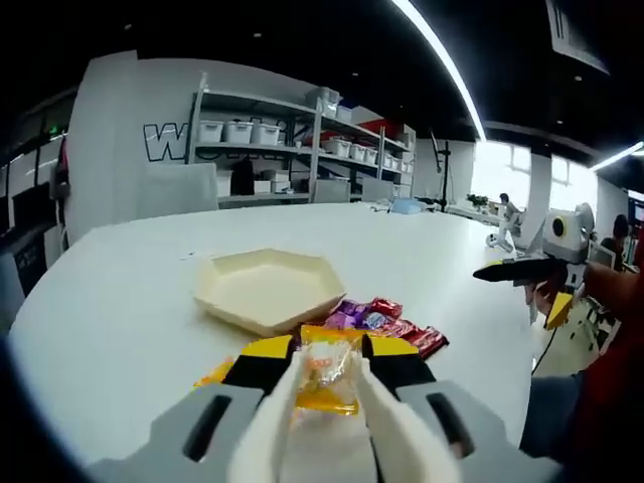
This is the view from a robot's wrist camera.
Query: ok so pixel column 340, row 219 and pixel column 356, row 265, which one is further away from the camera in this shot
Answer in a sentence.
Result: Of the pair pixel column 340, row 219 and pixel column 356, row 265, the one farther out is pixel column 340, row 219.
Query: Roughly how far is pixel column 178, row 185 from the cream hexagonal plastic tray at pixel column 270, row 289 in the actual scene? Answer in a sentence.
Result: The Euclidean distance from pixel column 178, row 185 to the cream hexagonal plastic tray at pixel column 270, row 289 measures 95.3 centimeters.
Query: Estimate the camera's range to pixel column 206, row 119. Answer in a sentence.
Result: The depth of pixel column 206, row 119 is 194.3 centimeters.
Query: I'd like the distance from the camera to pixel column 491, row 158. Answer in a sentence.
Result: The estimated depth of pixel column 491, row 158 from the camera is 377.6 centimeters.
Query: Compute the depth of the cream hexagonal plastic tray at pixel column 270, row 289 in camera coordinates. Answer in a sentence.
Result: Measured from the camera, the cream hexagonal plastic tray at pixel column 270, row 289 is 30.8 centimeters away.
Query: i need the depth for pixel column 333, row 102
Answer in a sentence.
Result: Judging by eye, pixel column 333, row 102 is 257.0 centimeters from the camera.
Query: what is distance between pixel column 491, row 158 and pixel column 333, row 102
Answer in a sentence.
Result: As the crow flies, pixel column 491, row 158 to pixel column 333, row 102 is 420.7 centimeters.
Query: What's the depth to pixel column 375, row 292? Answer in a sentence.
Result: Looking through the camera, pixel column 375, row 292 is about 33.3 centimeters away.
